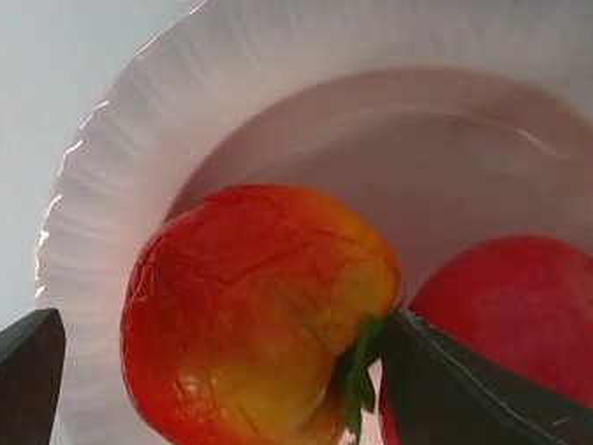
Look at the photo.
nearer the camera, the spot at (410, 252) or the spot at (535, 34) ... The spot at (535, 34)
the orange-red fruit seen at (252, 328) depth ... 13.9 cm
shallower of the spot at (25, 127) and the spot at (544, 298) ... The spot at (544, 298)
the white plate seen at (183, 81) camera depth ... 17.4 cm
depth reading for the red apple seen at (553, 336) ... 15.4 cm
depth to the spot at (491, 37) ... 17.2 cm
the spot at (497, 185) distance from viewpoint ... 20.3 cm
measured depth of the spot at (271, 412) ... 14.3 cm
